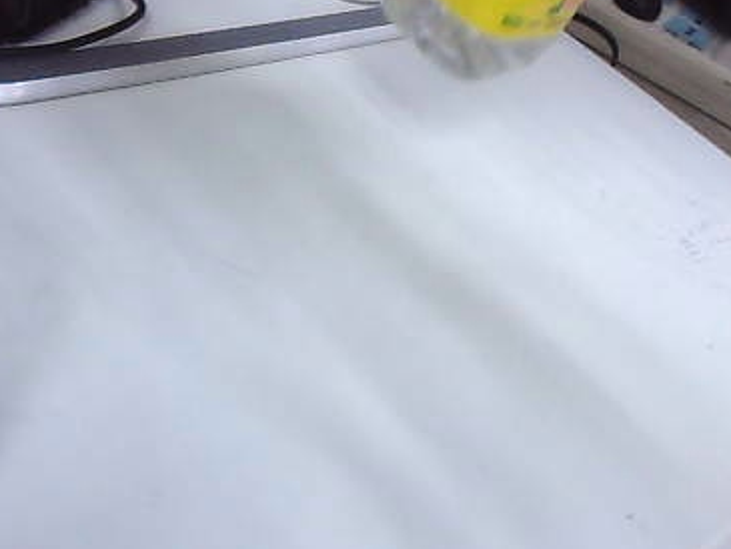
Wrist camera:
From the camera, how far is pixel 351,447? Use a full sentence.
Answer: Relative to the camera, pixel 351,447 sits at a depth of 30.2 cm.
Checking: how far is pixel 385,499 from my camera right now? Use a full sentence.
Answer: The camera is separated from pixel 385,499 by 29.2 cm.
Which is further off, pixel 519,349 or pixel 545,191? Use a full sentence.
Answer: Given pixel 519,349 and pixel 545,191, the farther one from the lens is pixel 545,191.
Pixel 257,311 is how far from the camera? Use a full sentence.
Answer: The z-distance from the camera to pixel 257,311 is 33.2 cm.
